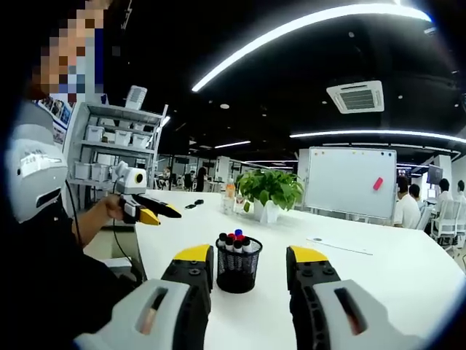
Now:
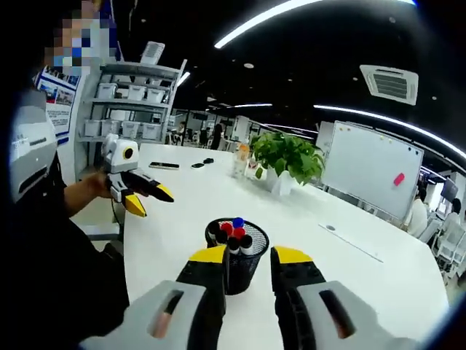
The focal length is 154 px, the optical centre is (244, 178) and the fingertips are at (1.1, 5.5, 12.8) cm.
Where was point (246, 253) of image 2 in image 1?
[247, 251]
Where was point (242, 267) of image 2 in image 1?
[244, 265]
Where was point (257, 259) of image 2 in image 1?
[256, 257]
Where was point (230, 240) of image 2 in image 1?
[235, 242]
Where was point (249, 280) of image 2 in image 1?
[253, 279]
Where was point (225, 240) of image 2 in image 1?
[231, 243]
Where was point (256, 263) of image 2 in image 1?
[256, 261]
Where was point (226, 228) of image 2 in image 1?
[231, 236]
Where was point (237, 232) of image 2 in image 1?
[239, 238]
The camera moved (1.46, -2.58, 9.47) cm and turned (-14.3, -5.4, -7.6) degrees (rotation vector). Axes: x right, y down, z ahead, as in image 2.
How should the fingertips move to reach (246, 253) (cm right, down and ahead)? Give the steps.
Match in image 1: (247, 251)
Lens distortion: small
Without the rotation = (247, 251) rotated by (14.3, 5.4, 7.6) degrees = (254, 209)
Disparity in y = 209 - 253 = -44 px
Pixels from centre = 209 - 178 = 31 px
Depth = (focal length × move down - pixels from centre × move ahead) / disparity = (154 × (-2.58) - 31 × 9.47) / (-44) = (-397.32 - 293.57) / (-44) = -690.89 / (-44) = 15.7 cm
Right of the camera ≈ 0.2 cm
Down from the camera ≈ 8.3 cm
From the fingertips = (right, down, depth) - fingertips = (0.2, 8.3, 15.7) - (1.1, 5.5, 12.8) = (-0.9, 2.8, 2.9) cm
Would closing now pinch that exact spot? no
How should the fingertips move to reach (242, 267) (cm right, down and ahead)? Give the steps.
Match in image 1: (244, 265)
Lens distortion: large, but it mostly cancels out here
Without the rotation = (244, 265) rotated by (14.3, 5.4, 7.6) degrees = (250, 220)
Disparity in y = 220 - 267 = -47 px
Pixels from centre = 220 - 178 = 42 px
Depth = (focal length × move down - pixels from centre × move ahead) / disparity = (154 × (-2.58) - 42 × 9.47) / (-47) = (-397.32 - 397.74) / (-47) = -795.06 / (-47) = 16.9 cm
Right of the camera ≈ -0.3 cm
Down from the camera ≈ 11.2 cm
From the fingertips = (right, down, depth) - fingertips = (-0.3, 11.2, 16.9) - (1.1, 5.5, 12.8) = (-1.4, 5.7, 4.1) cm
Would closing now pinch that exact spot? no
